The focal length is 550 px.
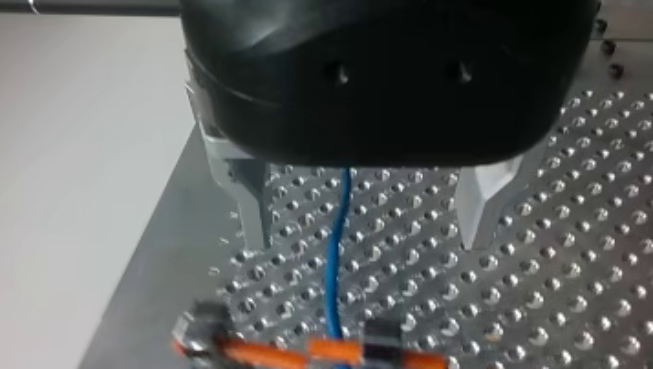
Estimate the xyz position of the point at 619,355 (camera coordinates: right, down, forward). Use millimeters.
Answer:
(132, 77, 251)

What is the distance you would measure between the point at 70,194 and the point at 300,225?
1.225m

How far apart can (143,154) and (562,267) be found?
132.0 centimetres

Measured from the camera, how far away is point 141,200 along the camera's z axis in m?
1.354

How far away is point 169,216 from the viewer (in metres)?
0.330

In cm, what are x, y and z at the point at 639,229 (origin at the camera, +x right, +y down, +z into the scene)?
(16.7, 2.4, 30.0)

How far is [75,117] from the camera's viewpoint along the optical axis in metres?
1.566

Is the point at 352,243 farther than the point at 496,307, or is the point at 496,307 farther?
the point at 352,243

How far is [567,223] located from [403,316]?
0.109 metres

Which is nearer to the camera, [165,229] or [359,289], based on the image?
[359,289]

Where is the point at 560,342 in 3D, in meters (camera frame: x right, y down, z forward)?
(0.108, 0.073, 0.257)

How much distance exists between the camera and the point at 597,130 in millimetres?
358

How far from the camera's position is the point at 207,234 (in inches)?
12.53

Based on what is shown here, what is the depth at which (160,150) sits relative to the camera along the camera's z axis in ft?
4.798

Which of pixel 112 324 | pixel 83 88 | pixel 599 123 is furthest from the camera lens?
pixel 83 88

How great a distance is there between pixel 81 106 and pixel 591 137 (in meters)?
1.528

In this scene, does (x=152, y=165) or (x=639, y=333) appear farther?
(x=152, y=165)

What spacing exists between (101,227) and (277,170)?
1077mm

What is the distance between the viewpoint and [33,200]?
1.366 metres

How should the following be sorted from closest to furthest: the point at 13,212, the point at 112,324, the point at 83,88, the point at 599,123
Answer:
the point at 112,324, the point at 599,123, the point at 13,212, the point at 83,88

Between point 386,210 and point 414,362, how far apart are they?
0.787ft

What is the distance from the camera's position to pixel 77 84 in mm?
1668

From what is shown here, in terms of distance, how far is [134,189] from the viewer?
1380 mm
